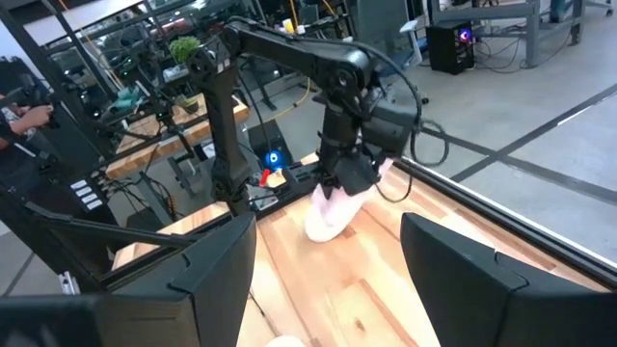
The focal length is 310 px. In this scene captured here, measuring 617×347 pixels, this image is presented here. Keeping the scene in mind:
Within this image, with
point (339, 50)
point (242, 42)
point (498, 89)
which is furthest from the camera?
point (498, 89)

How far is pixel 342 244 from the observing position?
0.60 metres

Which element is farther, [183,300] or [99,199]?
[99,199]

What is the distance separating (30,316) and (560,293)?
0.248ft

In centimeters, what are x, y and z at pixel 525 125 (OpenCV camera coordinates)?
(162.8, -34.7, 232.0)

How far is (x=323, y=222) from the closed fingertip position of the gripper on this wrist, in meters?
0.51

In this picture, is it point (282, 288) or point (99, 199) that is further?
point (99, 199)

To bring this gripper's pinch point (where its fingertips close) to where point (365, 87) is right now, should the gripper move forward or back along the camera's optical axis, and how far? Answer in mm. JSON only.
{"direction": "forward", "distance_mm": 313}

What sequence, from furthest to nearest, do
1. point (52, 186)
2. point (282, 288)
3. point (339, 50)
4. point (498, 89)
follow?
point (498, 89) → point (52, 186) → point (282, 288) → point (339, 50)

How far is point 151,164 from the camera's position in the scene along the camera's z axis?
163.8 cm

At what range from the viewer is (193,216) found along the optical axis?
34.26 inches

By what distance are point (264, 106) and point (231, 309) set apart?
502.3cm

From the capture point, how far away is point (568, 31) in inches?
132.20

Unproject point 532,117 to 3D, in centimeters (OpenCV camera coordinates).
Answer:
(172.0, -42.2, 237.6)

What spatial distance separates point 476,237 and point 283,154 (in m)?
2.04

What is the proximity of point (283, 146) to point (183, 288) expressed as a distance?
8.004ft

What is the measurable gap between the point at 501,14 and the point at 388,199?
133.73 inches

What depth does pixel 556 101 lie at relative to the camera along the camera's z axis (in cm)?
244.5

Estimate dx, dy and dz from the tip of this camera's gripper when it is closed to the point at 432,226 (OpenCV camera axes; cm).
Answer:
(2.6, -0.3, -1.9)

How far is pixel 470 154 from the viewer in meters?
2.23

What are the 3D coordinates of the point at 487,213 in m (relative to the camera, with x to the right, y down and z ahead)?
(0.305, 0.070, 0.529)

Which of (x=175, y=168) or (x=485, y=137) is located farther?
(x=175, y=168)

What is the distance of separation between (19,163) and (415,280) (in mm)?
1953

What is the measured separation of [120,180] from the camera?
168.5 cm

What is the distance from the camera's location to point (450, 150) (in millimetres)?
2356

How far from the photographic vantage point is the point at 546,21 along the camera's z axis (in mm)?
3266

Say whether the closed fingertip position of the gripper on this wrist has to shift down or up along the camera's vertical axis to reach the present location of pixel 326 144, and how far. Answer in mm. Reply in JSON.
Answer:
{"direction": "up", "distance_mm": 62}
